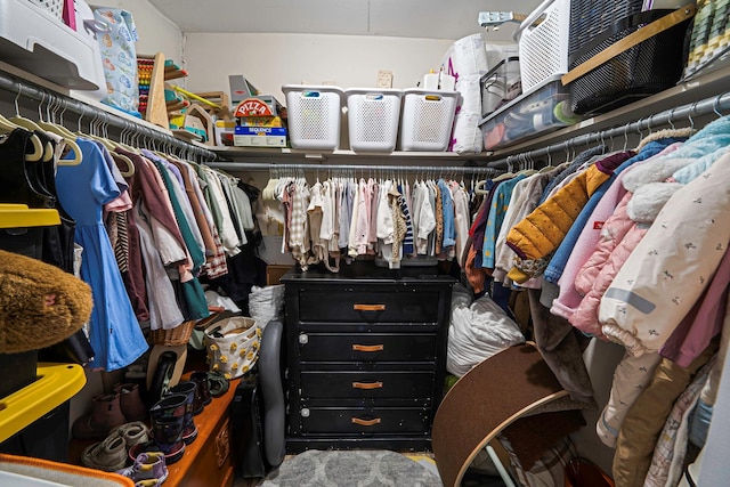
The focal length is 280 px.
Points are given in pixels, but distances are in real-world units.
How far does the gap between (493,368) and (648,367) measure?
0.73m

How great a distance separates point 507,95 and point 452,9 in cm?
67

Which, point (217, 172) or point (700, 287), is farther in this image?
point (217, 172)

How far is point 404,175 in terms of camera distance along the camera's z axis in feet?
6.40

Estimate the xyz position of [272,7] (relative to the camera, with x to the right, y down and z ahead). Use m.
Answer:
(-0.54, -1.36, 1.64)

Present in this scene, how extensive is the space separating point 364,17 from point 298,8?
1.29ft

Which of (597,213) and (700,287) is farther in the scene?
(597,213)

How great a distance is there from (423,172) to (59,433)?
190 cm

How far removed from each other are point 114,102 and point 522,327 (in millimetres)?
2155

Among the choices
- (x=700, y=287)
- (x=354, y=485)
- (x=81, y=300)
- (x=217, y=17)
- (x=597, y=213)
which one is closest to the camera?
(x=81, y=300)

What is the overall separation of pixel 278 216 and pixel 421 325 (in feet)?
3.47

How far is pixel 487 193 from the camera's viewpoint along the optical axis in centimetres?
141

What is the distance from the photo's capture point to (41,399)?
47 cm

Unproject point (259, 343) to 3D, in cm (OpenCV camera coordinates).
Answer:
(-62, 59, 166)

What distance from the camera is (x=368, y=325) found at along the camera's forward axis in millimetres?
1599

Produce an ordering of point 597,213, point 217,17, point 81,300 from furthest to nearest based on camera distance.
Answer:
point 217,17 > point 597,213 > point 81,300

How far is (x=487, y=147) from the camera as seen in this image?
5.26ft

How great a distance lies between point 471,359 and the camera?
60.0 inches

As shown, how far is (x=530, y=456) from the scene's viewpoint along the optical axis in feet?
3.86

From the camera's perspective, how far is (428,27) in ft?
5.98

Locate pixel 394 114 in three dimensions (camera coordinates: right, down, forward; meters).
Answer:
(0.16, -0.72, 1.57)

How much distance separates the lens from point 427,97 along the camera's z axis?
1.55 metres

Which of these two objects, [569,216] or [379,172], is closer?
[569,216]
